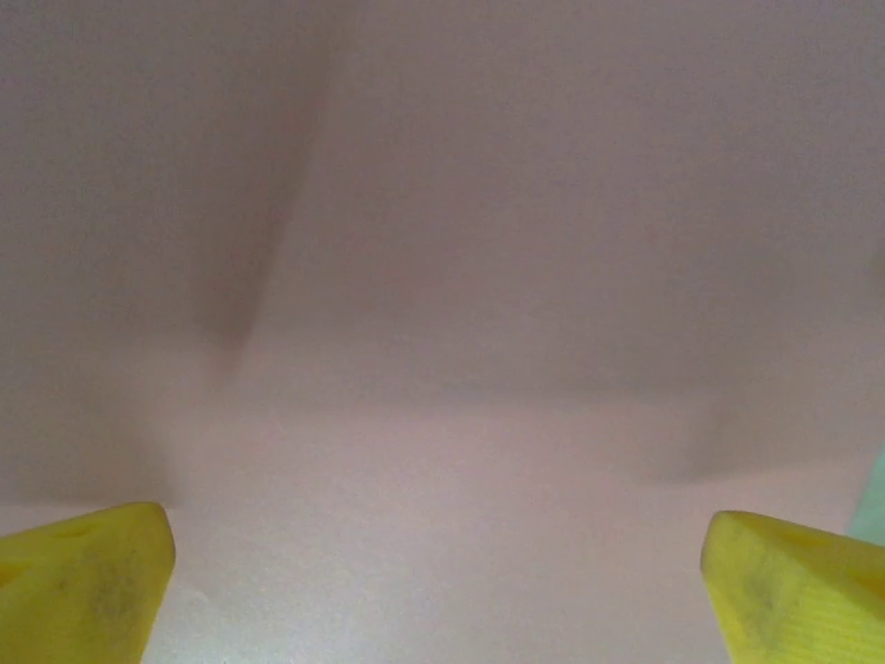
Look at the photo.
Distance from the end of the fingers to the sheet at x=443, y=277, please. roughly 4.4cm
